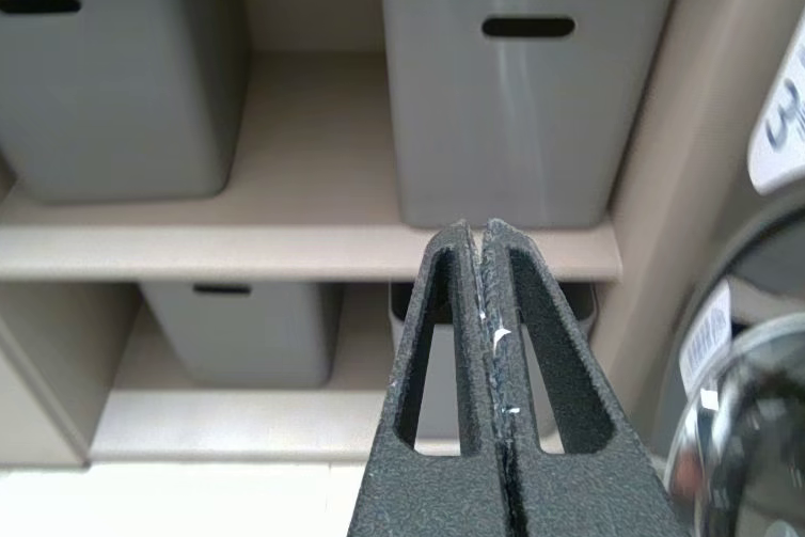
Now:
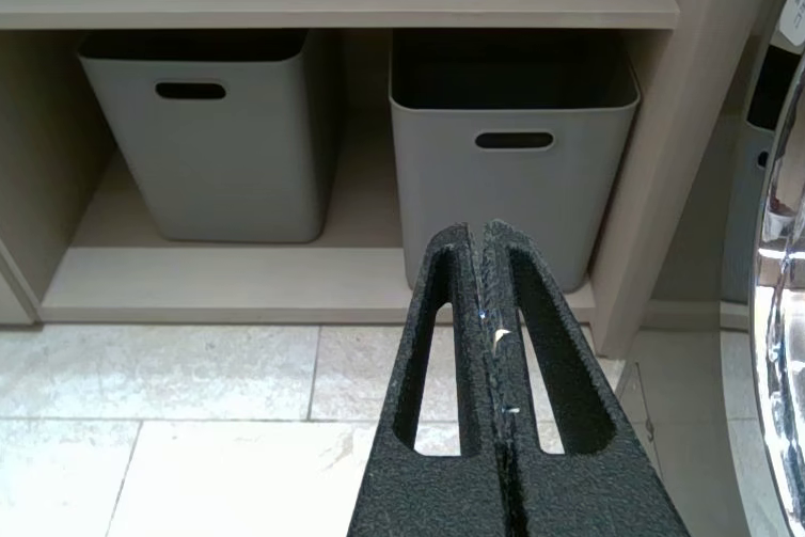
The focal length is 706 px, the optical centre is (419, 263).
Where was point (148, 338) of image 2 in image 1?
[182, 475]
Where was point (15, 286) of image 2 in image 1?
[65, 432]
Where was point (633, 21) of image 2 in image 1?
[586, 271]
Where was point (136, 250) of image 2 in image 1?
[168, 392]
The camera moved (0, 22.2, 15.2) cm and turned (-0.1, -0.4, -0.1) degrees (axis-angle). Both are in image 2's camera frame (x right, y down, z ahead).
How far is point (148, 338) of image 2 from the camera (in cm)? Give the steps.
Match in image 1: (182, 475)
Lens distortion: small
Without the rotation = (182, 475) rotated by (0.1, 0.4, 0.1) degrees = (187, 473)
Shift in y = 473 - 338 = 135 px
Pixels from centre = 473 - 263 = 210 px
Depth = (focal length × move down - pixels from centre × move ahead) / shift = (706 × 22.2 - 210 × 15.2) / 135 = (15673.2 - 3192) / 135 = 12481.2 / 135 = 92.5 cm
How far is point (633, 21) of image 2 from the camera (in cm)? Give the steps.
Match in image 1: (586, 271)
Lens distortion: small
Without the rotation = (586, 271) rotated by (0.1, 0.4, 0.1) degrees = (591, 270)
Shift in y = 270 - 21 = 249 px
Pixels from centre = 270 - 263 = 7 px
Depth = (focal length × move down - pixels from centre × move ahead) / shift = (706 × 22.2 - 7 × 15.2) / 249 = (15673.2 - 106.4) / 249 = 15566.8 / 249 = 62.5 cm
